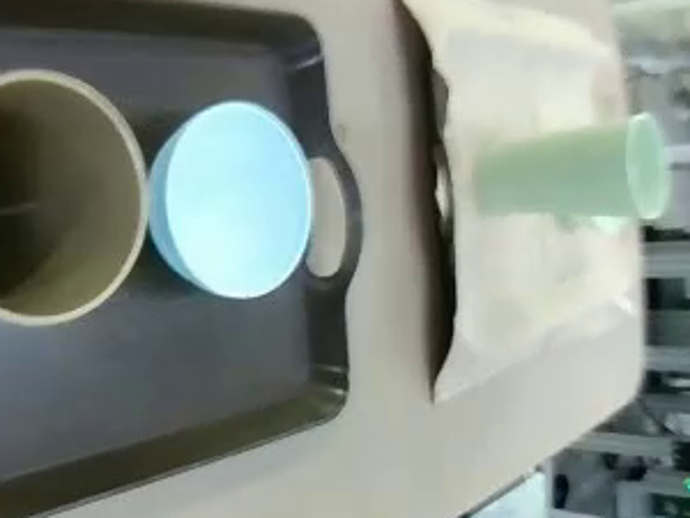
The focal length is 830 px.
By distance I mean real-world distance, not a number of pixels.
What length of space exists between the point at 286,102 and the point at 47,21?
0.636 feet

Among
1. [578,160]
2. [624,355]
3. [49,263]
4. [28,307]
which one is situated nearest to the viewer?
[28,307]

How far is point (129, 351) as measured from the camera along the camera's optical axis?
1.593ft

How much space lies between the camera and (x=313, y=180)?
2.004ft

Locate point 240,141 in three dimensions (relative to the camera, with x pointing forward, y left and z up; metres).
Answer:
(0.483, 0.060, 0.069)

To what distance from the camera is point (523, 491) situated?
1114mm

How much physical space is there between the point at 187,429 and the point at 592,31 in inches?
29.29

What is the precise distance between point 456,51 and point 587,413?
0.478 metres

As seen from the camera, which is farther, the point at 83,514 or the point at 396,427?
the point at 396,427

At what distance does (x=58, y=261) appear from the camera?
1.061 feet

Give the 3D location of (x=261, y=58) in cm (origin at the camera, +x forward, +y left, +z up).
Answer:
(57.0, 5.6, 14.0)

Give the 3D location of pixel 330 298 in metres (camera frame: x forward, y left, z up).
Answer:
(0.596, 0.010, -0.028)

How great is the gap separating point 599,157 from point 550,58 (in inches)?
9.69

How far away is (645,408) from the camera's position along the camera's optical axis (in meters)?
2.777

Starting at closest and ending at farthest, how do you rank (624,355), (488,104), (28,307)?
(28,307)
(488,104)
(624,355)

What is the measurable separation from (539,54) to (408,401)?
398mm

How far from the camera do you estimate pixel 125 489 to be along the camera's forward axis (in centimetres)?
45.3

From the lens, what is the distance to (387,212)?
67.4cm

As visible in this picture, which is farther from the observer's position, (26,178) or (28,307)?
(26,178)

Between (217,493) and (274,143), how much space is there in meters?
0.233

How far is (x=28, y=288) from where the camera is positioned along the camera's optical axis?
1.053 ft

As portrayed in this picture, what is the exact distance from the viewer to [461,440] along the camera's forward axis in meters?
0.757

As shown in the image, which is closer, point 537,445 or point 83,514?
point 83,514
